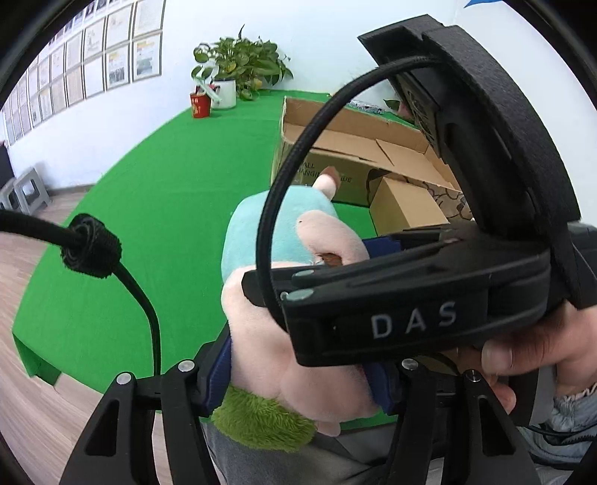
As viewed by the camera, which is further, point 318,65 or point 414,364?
point 318,65

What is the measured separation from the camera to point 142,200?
0.31 meters

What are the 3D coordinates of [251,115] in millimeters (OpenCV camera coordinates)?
(-152, -462, 650)

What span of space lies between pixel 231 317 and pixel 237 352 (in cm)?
1.6

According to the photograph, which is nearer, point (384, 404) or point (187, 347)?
point (384, 404)

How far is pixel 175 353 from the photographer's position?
182mm

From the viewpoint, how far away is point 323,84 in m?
1.02

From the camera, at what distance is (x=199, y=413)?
0.192 ft

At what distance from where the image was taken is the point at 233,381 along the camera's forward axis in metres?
0.09

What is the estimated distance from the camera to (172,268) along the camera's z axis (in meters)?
0.24

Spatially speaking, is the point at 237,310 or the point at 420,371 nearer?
the point at 420,371

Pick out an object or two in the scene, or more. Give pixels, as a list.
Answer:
- plush (276, 328)

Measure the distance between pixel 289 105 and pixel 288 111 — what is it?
0.066 feet

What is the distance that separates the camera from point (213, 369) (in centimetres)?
7.3

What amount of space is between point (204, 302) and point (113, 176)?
1.312 ft

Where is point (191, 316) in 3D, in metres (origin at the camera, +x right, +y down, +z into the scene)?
(-0.107, 0.063, 0.210)

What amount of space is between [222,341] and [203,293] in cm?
15.6

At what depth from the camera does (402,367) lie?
0.07 meters
